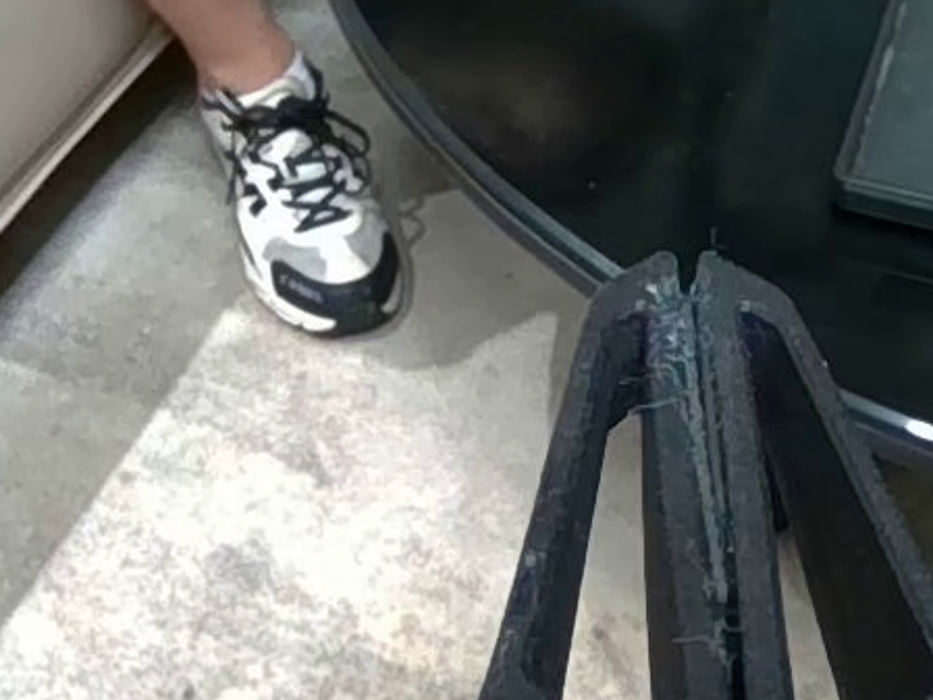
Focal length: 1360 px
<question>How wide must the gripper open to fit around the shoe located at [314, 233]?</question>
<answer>about 10.3 cm</answer>
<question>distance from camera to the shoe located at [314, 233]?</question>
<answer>about 99.5 cm</answer>
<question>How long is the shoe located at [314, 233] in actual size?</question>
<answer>about 18.6 cm</answer>
